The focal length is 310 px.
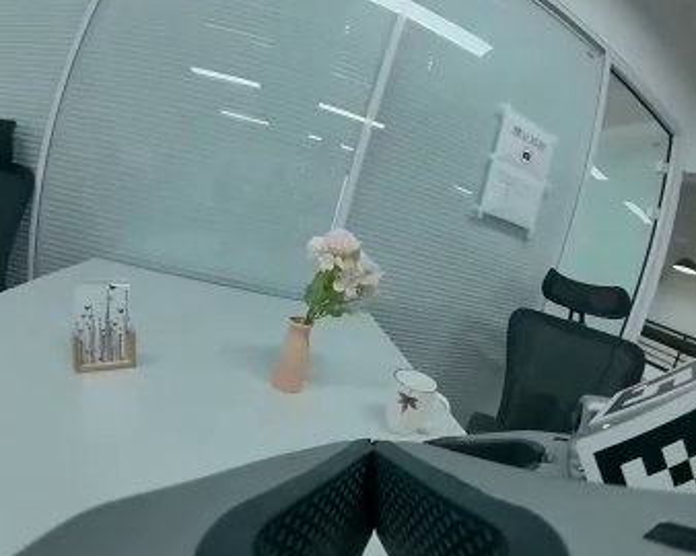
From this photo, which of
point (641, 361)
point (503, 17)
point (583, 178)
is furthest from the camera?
point (583, 178)

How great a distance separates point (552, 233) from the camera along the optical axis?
1301mm

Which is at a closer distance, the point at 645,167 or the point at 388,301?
the point at 388,301

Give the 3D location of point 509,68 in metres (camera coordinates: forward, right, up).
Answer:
(1.089, 0.682, 0.915)

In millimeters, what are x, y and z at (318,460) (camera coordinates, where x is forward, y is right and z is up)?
(92, -10, -59)

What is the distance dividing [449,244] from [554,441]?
1108 millimetres

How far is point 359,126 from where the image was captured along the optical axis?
1037mm

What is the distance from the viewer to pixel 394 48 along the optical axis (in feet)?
3.234

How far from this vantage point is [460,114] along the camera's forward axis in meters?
1.100

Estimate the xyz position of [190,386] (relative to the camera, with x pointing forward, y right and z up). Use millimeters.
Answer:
(479, -263, -178)

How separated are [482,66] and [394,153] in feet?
1.855

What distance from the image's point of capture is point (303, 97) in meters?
0.982

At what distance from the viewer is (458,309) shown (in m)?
1.287

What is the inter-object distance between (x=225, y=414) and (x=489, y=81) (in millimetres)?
1438

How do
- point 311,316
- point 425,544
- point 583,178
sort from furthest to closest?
1. point 583,178
2. point 311,316
3. point 425,544

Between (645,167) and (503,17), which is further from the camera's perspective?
(645,167)

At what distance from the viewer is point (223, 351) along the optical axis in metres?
0.624

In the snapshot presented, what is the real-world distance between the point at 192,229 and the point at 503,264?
1258 millimetres

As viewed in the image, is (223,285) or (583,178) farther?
(583,178)

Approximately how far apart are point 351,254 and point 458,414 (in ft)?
4.240

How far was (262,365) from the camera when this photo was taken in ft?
2.013

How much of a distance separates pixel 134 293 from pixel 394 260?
86.9cm

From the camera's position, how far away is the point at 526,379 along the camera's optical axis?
2.994 ft
